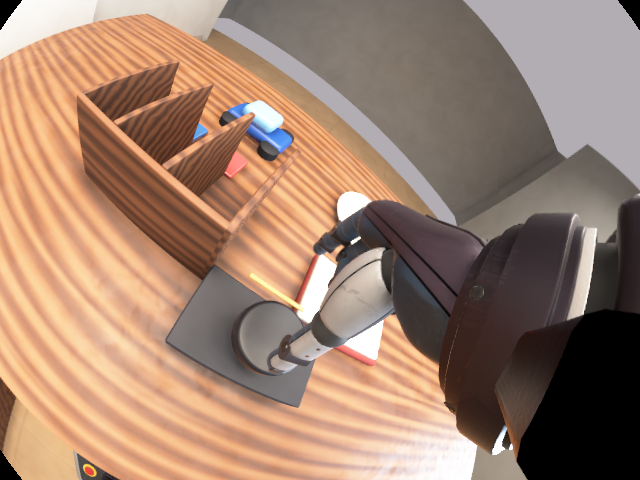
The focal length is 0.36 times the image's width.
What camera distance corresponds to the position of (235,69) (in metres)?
0.517

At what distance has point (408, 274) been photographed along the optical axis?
0.063m

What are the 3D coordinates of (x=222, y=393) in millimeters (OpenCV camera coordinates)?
(-111, 175, 206)

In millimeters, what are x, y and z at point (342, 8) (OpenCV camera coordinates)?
(369, -3793, 2399)

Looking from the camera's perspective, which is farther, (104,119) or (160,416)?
(160,416)

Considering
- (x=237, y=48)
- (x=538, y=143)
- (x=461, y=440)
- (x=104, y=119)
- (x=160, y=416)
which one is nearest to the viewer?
(x=104, y=119)

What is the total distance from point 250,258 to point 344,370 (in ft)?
0.735

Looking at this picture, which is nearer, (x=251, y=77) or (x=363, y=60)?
(x=251, y=77)

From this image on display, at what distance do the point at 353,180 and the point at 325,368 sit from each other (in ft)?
1.508

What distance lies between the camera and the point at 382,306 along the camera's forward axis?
0.075 meters

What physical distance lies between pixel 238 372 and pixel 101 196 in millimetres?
279

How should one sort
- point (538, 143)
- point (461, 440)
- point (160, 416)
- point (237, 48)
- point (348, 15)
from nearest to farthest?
point (160, 416)
point (461, 440)
point (237, 48)
point (348, 15)
point (538, 143)

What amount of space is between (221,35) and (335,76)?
2.063 metres

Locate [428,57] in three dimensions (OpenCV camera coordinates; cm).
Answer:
(176.7, -297.2, 262.7)

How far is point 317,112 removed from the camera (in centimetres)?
253.1

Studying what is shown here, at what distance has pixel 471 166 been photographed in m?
3.661

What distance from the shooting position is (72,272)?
14.9 cm

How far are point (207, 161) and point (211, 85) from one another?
11.4 centimetres

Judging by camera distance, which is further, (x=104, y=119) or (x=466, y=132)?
(x=466, y=132)

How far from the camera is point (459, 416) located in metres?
0.032

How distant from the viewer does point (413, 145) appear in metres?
3.829

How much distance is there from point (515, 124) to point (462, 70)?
55.27 inches

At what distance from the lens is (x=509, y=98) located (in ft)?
8.179
